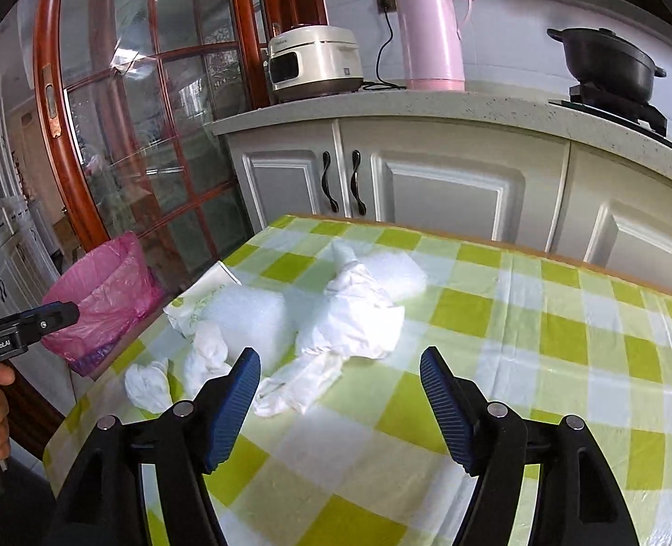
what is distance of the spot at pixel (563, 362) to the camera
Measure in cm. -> 18.5 cm
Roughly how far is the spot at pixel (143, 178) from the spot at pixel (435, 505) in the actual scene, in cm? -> 90.7 cm
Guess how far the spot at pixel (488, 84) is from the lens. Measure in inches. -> 25.6 in
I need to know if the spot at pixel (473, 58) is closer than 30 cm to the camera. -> No
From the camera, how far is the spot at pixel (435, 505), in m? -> 0.129 m
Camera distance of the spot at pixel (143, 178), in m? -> 0.646 m
